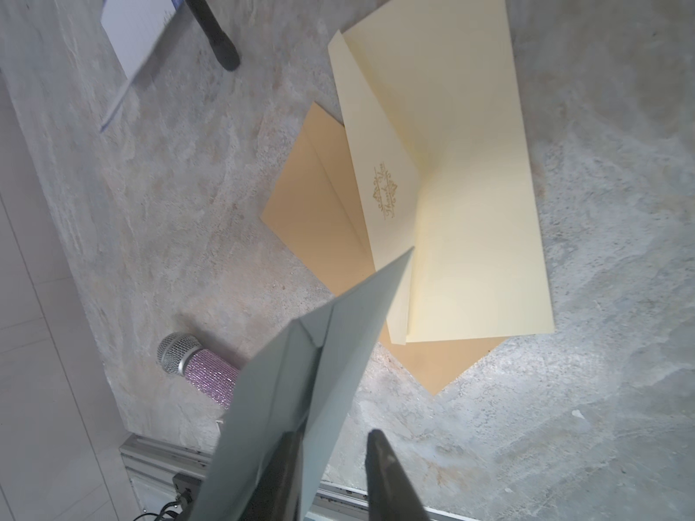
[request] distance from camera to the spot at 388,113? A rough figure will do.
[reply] The depth is 219 mm.
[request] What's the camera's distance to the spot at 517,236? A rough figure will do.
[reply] Maybe 197 mm.
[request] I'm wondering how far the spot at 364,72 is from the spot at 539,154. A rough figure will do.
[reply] Roughly 129 mm in a straight line.
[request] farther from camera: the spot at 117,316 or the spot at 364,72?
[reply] Probably the spot at 117,316.
